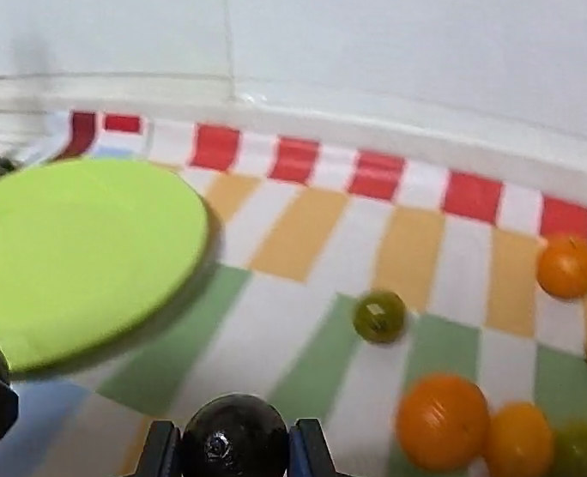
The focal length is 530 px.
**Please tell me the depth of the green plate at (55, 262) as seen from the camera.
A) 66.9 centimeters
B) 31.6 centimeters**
B

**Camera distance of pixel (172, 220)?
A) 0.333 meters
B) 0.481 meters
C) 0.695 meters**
A

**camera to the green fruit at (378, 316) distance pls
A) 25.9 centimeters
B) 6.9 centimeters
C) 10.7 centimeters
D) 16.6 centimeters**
A

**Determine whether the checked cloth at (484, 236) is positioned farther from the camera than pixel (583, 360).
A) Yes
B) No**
A

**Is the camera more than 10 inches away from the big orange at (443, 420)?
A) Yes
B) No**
B

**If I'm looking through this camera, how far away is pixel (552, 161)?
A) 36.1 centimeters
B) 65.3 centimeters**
A

